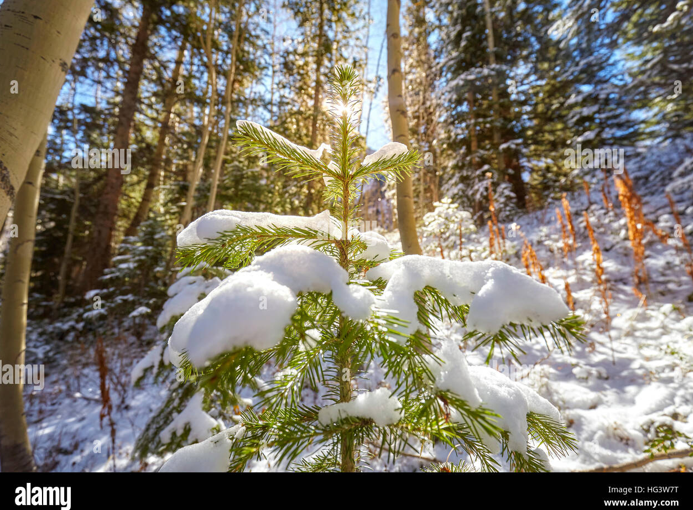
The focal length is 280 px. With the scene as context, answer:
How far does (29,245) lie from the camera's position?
7.64ft

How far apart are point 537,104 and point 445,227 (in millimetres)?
6761

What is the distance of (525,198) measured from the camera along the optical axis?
8.44m

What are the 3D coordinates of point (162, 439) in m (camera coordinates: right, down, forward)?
(-1.35, 1.36, 2.09)

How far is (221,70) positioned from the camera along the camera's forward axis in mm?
6898

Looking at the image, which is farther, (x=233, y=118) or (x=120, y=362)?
(x=233, y=118)

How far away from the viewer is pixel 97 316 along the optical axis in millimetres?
5622

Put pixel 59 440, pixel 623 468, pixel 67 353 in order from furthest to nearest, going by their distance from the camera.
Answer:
1. pixel 67 353
2. pixel 59 440
3. pixel 623 468

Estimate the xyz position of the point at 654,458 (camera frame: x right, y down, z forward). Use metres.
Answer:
(2.10, 1.39, 1.93)

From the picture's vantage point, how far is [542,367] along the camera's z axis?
3.13 metres

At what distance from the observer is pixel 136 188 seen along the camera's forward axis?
11367 mm

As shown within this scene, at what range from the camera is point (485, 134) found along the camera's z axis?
897 cm

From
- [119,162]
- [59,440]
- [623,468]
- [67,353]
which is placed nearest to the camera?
[623,468]

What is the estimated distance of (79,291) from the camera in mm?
6841

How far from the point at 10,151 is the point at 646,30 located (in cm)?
1071

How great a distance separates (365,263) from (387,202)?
10460 millimetres

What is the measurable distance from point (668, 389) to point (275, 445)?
3.60 m

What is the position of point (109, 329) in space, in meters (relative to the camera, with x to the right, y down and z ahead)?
(-4.74, 1.49, 5.69)

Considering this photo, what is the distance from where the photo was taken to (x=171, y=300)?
97.6 inches

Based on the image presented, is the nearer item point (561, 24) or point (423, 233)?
point (423, 233)

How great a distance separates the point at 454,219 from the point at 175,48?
799 cm

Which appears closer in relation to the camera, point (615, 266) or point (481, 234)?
point (615, 266)

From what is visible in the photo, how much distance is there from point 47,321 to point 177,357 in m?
8.37
